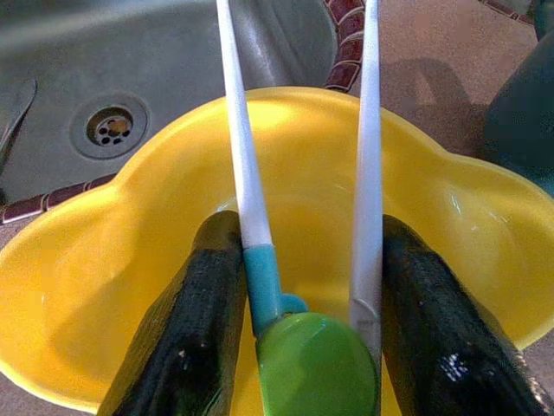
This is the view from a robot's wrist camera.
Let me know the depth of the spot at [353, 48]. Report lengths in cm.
20.1 centimeters
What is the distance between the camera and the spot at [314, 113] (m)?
0.110 meters
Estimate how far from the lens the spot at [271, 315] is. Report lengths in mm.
77 millimeters
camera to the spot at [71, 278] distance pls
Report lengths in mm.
104 millimeters
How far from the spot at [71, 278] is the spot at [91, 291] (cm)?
0.7 centimeters
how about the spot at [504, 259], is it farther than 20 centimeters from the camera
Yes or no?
no
